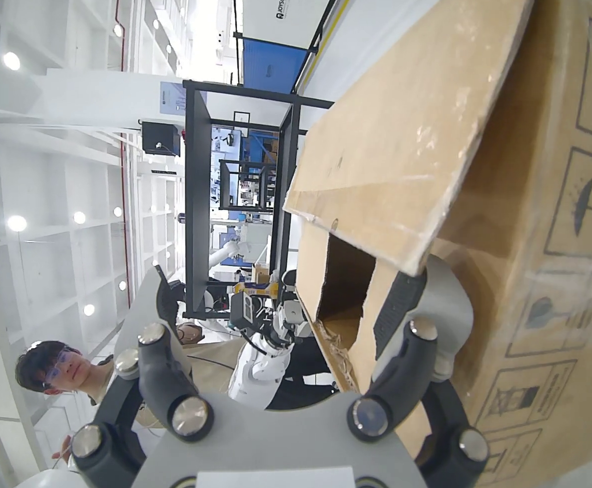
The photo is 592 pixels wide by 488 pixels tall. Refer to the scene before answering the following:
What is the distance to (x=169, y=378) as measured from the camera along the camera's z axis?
6.5 centimetres

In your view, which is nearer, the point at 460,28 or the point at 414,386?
the point at 414,386

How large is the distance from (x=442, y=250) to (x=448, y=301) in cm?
4.6

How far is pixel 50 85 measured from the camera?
2858 millimetres

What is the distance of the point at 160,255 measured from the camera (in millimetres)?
5619

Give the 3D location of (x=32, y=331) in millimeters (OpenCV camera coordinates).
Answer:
(-3858, 1289, 3211)

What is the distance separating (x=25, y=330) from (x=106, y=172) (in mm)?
2831

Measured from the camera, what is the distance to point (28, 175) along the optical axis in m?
3.14

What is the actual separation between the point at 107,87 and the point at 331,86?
3.08 m

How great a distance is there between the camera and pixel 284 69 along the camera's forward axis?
3.70 m

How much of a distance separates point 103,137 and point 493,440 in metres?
5.61

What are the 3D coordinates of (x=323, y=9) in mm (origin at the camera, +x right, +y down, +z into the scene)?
(313, -2649, 2541)

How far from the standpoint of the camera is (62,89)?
9.592 feet

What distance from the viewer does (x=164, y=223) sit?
5606mm

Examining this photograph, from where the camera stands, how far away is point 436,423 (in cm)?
7.3

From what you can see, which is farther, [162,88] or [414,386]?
[162,88]

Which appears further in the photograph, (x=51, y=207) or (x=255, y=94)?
(x=51, y=207)

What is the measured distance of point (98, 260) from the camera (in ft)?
14.38

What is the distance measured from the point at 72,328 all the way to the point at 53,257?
126.5cm

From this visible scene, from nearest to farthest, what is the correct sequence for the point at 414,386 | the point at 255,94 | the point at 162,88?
the point at 414,386
the point at 255,94
the point at 162,88

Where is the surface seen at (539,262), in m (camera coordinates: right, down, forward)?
(0.089, 0.007, 0.084)

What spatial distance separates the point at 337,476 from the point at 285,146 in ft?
3.55

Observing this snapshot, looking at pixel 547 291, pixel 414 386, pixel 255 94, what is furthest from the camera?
pixel 255 94
